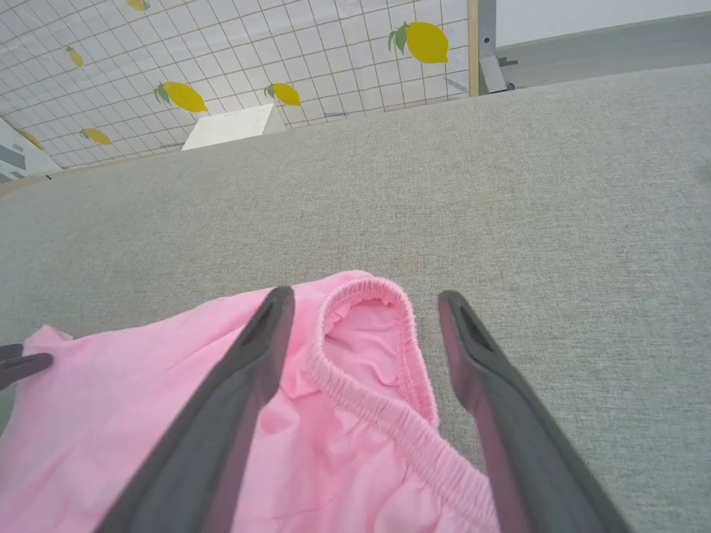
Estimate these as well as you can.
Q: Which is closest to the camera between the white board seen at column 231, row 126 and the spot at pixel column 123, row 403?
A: The spot at pixel column 123, row 403 is nearer the lens.
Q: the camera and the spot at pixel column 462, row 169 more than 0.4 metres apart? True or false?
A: false
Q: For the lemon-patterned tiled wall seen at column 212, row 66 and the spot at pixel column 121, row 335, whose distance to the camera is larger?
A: It would be the lemon-patterned tiled wall seen at column 212, row 66.
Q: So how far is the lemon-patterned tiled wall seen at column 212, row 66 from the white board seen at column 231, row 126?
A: Roughly 0.130 metres.
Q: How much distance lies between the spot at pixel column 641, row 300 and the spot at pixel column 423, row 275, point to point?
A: They're about 0.113 metres apart.
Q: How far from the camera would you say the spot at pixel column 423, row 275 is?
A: Looks like 0.226 metres.
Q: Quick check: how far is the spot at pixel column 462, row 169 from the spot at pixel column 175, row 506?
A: My estimate is 0.268 metres.
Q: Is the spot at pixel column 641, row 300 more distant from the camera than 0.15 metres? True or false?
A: true
